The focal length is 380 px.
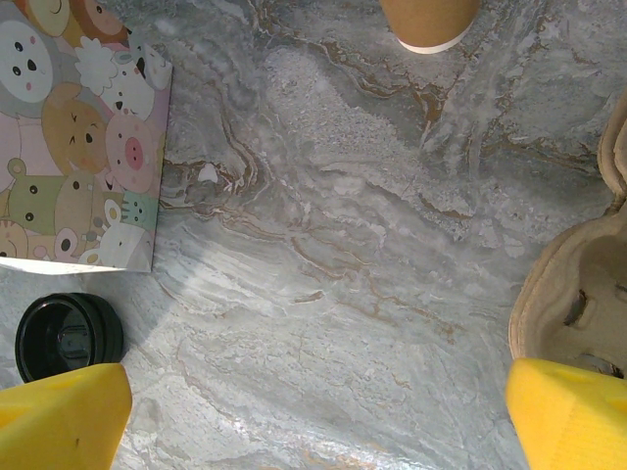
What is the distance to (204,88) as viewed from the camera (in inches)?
14.42

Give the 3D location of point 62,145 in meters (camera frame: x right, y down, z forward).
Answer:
(-0.181, -0.064, 0.271)

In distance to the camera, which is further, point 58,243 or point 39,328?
point 39,328

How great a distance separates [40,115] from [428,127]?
0.273 meters

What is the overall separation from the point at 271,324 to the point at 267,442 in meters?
0.088

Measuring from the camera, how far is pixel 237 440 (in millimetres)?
299

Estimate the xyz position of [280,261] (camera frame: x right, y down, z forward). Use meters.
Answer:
(-0.028, 0.021, 0.310)

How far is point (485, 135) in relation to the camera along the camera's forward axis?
0.890 feet

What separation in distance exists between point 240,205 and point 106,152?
11.5cm

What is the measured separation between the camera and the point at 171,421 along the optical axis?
1.054 ft

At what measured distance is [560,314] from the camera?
195 millimetres

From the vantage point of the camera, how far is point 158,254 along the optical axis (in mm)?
354

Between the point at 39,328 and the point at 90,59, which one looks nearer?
the point at 90,59

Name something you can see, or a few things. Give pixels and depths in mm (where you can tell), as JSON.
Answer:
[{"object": "marbled bench", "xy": [333, 245], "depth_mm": 297}, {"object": "pulp carrier", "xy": [578, 284]}, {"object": "loose lid", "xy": [68, 335], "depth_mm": 346}]

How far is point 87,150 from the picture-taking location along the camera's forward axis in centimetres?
29.2

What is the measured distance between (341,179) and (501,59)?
0.475 feet

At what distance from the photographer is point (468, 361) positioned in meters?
0.252

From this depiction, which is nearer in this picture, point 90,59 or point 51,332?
point 90,59
